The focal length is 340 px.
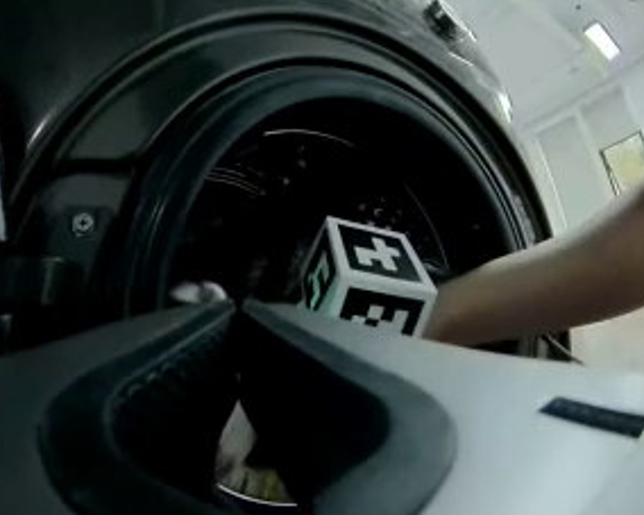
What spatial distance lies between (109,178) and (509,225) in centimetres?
36.4

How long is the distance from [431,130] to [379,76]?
71mm

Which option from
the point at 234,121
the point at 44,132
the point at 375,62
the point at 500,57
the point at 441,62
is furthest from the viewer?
the point at 500,57

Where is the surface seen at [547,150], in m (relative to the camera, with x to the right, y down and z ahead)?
(3.718, -1.443, 5.144)

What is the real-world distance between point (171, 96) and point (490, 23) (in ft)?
11.416

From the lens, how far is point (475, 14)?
95.41 inches

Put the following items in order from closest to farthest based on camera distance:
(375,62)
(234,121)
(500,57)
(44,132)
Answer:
(44,132), (234,121), (375,62), (500,57)

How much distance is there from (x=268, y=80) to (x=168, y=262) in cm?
13.7

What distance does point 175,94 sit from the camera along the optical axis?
16.6 cm

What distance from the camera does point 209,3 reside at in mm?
177

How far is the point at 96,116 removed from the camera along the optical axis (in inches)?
5.43

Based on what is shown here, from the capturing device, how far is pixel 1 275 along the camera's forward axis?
0.286 ft

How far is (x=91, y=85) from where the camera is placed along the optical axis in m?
0.131

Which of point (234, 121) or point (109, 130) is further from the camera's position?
point (234, 121)

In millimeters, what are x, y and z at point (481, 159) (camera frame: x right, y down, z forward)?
(167, -90, 340)

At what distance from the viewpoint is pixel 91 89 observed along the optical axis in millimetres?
132

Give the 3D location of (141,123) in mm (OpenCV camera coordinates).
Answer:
(-95, -68, 154)

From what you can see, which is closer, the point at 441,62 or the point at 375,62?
the point at 375,62

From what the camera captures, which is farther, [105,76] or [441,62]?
[441,62]

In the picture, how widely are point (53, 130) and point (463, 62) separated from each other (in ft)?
1.356

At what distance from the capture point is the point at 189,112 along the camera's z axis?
0.170 meters

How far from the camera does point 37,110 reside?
4.61 inches

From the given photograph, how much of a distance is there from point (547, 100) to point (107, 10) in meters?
5.635
